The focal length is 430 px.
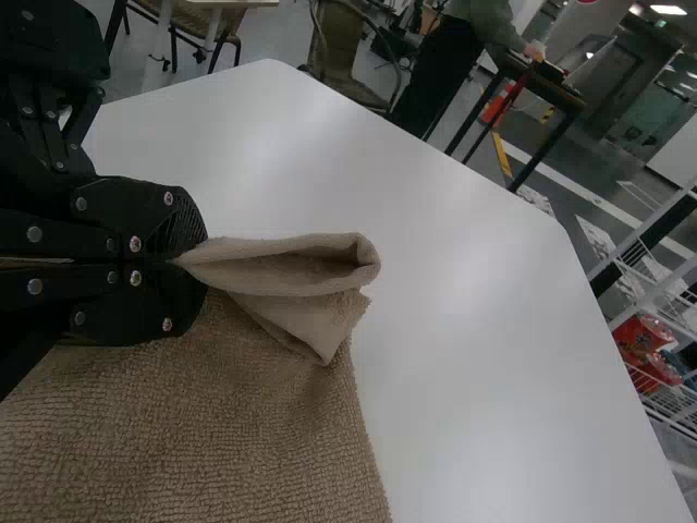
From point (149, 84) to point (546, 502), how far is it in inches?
51.40

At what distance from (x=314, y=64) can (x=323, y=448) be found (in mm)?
2269

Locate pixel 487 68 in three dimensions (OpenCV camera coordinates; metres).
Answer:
(2.315, -3.310, 7.374)

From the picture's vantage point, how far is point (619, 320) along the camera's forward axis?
115.3cm

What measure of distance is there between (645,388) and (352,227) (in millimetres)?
1342

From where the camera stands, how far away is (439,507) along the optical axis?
24.3 centimetres

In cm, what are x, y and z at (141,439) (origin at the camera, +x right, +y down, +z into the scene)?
(-9.5, 8.1, 19.0)

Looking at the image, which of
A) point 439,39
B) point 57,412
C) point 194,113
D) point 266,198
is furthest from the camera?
point 439,39

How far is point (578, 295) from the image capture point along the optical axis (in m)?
0.556

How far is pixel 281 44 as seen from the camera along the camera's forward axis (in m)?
3.487

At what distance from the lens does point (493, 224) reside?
1.986 ft

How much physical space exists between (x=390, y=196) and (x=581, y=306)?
0.277 m

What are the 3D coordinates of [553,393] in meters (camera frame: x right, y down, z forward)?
(0.175, 0.118, 0.373)

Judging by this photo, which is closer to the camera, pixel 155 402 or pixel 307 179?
pixel 155 402

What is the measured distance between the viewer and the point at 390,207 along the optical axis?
1.652ft

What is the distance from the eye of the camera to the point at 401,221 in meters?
0.490

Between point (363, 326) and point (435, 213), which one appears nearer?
point (363, 326)

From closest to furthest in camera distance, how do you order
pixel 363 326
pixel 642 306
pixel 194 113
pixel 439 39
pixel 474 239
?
pixel 363 326 < pixel 194 113 < pixel 474 239 < pixel 642 306 < pixel 439 39

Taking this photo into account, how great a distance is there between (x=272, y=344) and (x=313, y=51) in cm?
227.5

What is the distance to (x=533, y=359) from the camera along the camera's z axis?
15.71 inches

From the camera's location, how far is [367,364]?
303mm

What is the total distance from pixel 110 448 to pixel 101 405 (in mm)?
19

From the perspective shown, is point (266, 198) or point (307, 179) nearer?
point (266, 198)
